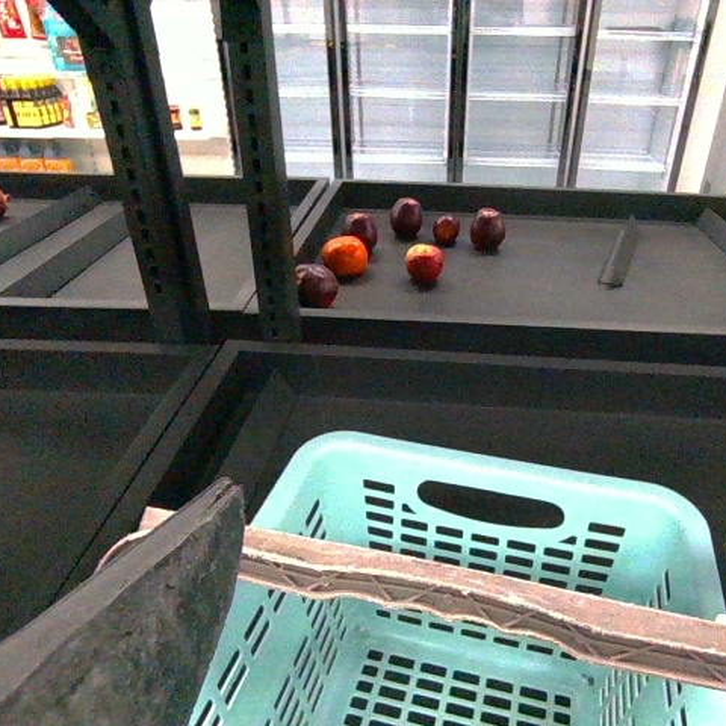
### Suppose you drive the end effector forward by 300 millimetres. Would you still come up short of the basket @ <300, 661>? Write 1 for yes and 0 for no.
0

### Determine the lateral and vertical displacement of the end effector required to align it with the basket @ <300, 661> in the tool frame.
The gripper should go 10.3 centimetres left and 32.7 centimetres down.

